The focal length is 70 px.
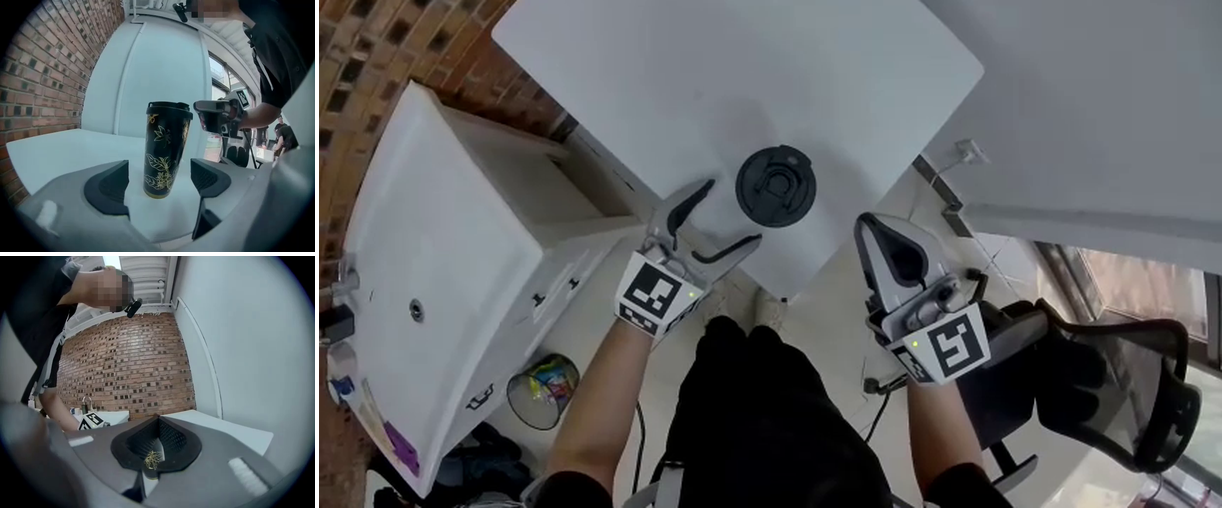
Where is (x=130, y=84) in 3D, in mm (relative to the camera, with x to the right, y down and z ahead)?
(-262, -368, 617)

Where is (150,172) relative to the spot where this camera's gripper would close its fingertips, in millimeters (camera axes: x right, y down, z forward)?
(-22, 33, 8)

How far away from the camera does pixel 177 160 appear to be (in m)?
0.118

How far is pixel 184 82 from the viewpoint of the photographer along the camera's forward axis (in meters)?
0.704

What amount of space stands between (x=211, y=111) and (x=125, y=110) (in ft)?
2.087

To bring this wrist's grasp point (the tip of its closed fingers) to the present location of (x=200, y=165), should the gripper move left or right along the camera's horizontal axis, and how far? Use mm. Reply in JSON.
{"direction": "right", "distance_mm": 32}

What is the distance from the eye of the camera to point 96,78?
1.790 ft

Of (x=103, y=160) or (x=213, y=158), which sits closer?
(x=103, y=160)

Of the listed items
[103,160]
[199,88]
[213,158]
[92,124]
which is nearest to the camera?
[103,160]

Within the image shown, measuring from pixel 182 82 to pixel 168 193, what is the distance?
85.5cm

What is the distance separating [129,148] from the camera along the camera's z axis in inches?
15.17

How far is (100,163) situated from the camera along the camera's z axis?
201 mm

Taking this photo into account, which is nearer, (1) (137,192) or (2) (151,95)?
(1) (137,192)

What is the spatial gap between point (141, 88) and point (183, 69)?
0.521 m

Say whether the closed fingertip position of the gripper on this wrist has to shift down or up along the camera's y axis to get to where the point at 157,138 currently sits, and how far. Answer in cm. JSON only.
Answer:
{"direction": "up", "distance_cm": 3.3}

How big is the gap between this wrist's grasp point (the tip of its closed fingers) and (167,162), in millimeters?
10

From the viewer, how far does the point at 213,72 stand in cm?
114.4

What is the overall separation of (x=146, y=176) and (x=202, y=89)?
97.2cm

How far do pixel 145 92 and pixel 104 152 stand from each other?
0.572 m

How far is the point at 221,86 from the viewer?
44.01 inches

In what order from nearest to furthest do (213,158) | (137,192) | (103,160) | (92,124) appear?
(137,192) < (103,160) < (92,124) < (213,158)

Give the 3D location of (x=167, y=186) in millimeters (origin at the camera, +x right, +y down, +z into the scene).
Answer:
(16, 119, 117)

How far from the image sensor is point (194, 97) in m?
0.734

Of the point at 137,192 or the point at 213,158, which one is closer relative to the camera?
the point at 137,192

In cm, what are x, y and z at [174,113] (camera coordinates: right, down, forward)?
(2.3, -1.4, 10.3)

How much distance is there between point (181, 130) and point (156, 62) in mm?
843

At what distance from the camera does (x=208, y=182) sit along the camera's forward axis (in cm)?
4.5
